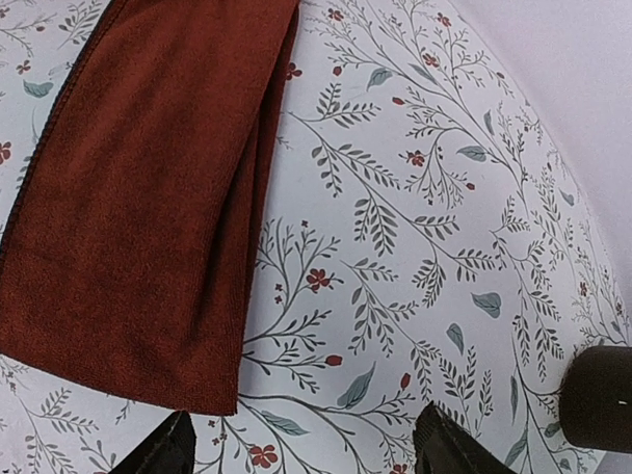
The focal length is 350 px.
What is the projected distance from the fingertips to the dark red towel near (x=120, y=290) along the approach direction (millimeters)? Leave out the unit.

74

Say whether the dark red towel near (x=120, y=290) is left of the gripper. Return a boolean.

True

